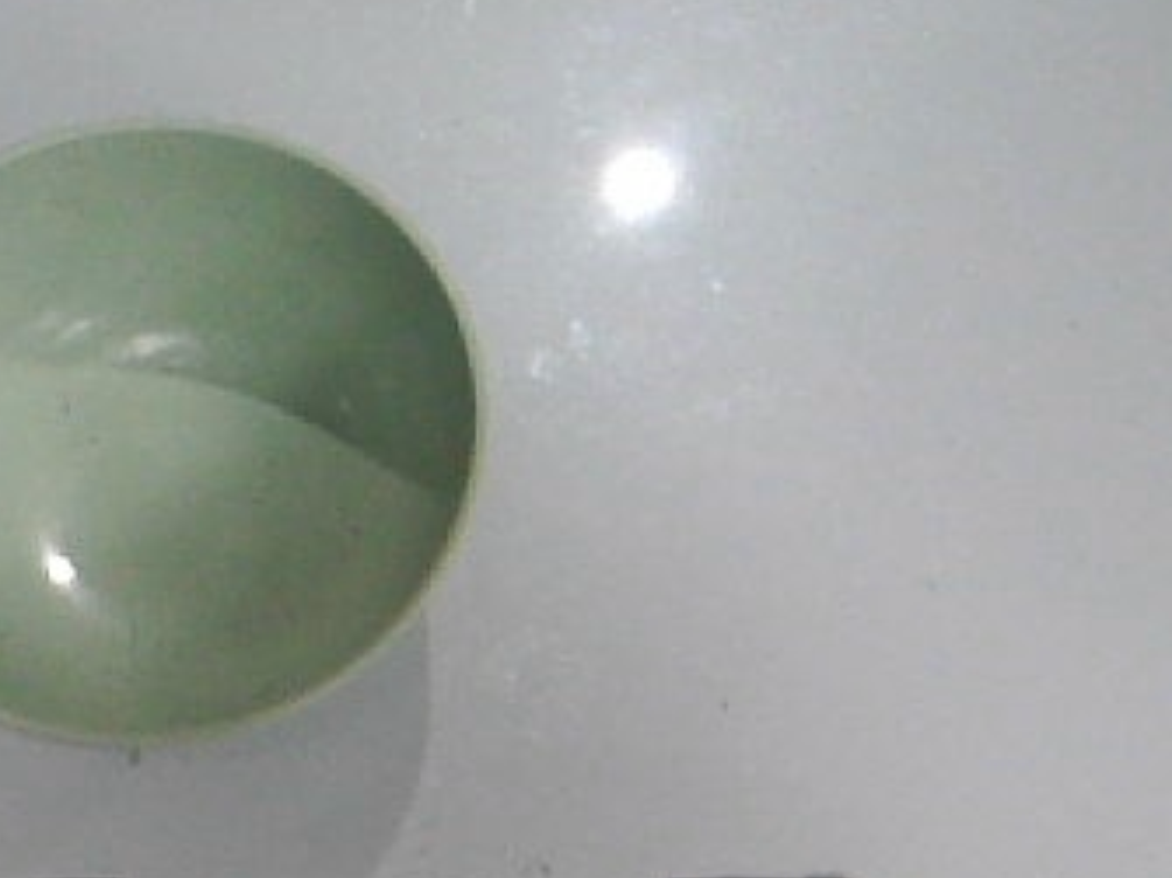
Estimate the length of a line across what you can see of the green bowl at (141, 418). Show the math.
Physical size ≈ 12.4 cm
Edges: (141, 131), (141, 739)
Size in the image = 739 - 131 = 608 px
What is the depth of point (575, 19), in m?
0.433
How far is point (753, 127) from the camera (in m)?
0.423
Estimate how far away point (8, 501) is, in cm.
38.1
